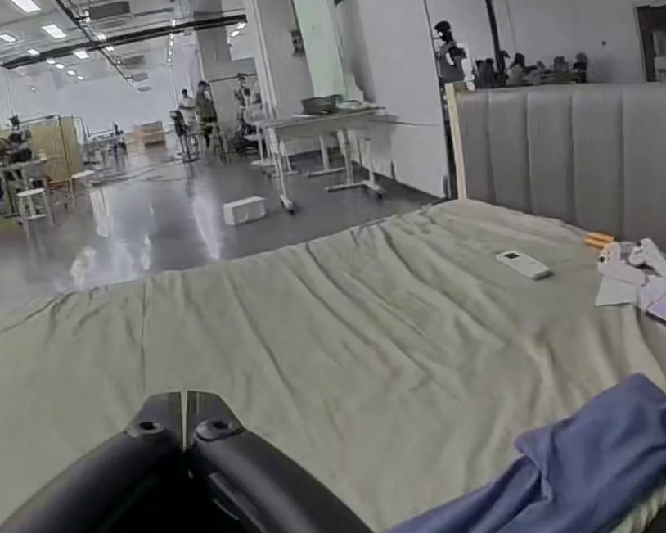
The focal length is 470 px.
<question>Work out whether point (437, 63) or point (267, 384) is the more distant one. Reply in plain English.</question>
<answer>The more distant is point (437, 63).</answer>
<question>dist point (26, 485) to point (267, 384)? Measure in centimeters. Reply in plain English.</question>
<answer>I'd say 38 cm.</answer>
<question>From where this photo was taken, how far away is point (442, 118)? Measure in centimeters. Reply in plain English.</question>
<answer>Its depth is about 303 cm.</answer>
<question>Depth estimate for point (338, 185), please. Measure in centimeters. Reply in plain English.</question>
<answer>450 cm, roughly.</answer>
<question>What is the depth value of point (26, 485)? Measure in centimeters. Reply in plain English.</question>
<answer>Its depth is about 47 cm.</answer>
<question>Distance of point (320, 344) from the lens? Measure in centimeters. Reply in plain English.</question>
<answer>I'd say 82 cm.</answer>
